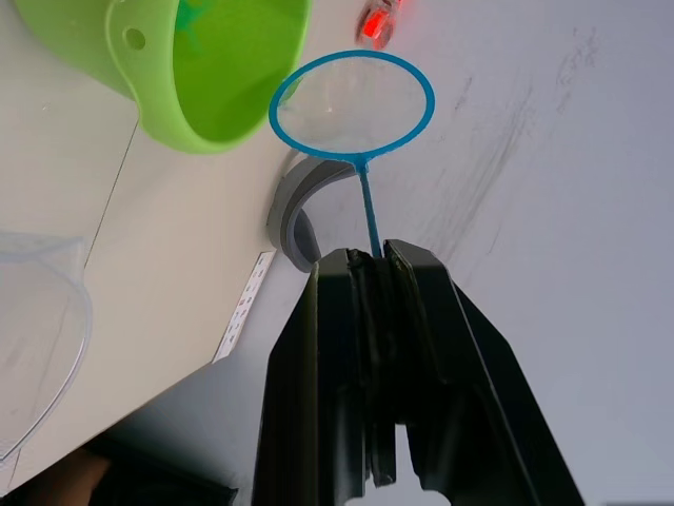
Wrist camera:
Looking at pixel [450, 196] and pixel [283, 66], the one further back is pixel [450, 196].
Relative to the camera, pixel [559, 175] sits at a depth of 61.0 centimetres.
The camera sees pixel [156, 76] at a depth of 14.5 centimetres.
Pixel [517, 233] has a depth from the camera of 63.7 centimetres.
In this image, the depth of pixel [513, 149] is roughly 61.1 centimetres.
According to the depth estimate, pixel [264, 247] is 60.7 centimetres from the camera.
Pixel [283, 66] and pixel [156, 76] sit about 9.7 centimetres from each other.
